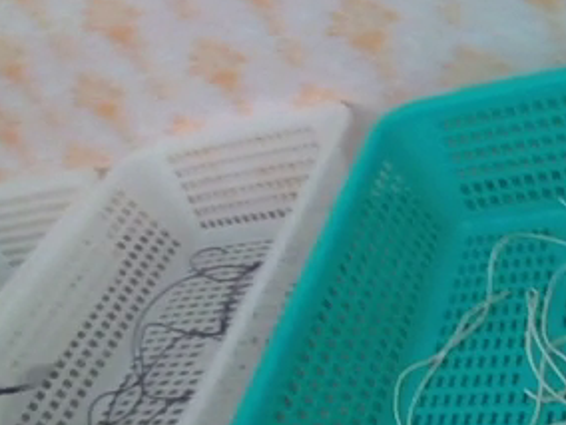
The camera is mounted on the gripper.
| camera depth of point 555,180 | 562 mm |
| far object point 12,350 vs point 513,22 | Point 12,350 |
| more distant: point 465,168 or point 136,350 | Point 136,350 |
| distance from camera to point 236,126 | 719 mm |
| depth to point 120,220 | 749 mm |
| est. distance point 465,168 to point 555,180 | 70 mm |
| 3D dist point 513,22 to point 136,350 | 418 mm |
